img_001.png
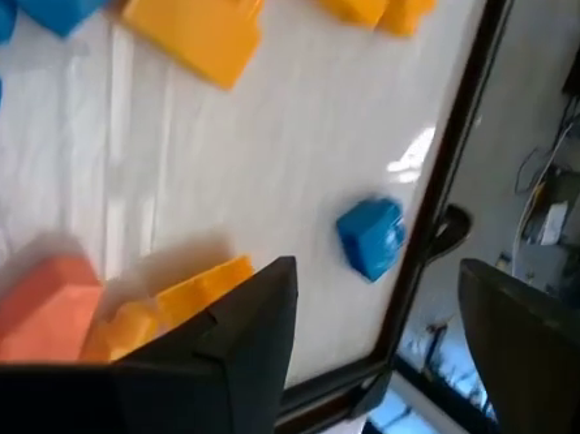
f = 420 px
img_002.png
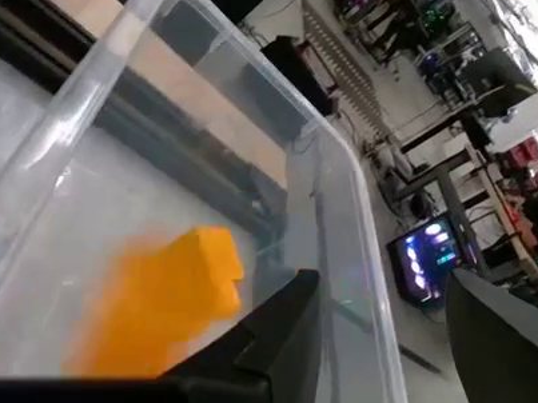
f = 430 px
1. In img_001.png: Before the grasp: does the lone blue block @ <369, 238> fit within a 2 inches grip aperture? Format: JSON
{"result": false}
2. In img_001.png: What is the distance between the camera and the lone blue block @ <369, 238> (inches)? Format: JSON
{"result_in": 14.5}
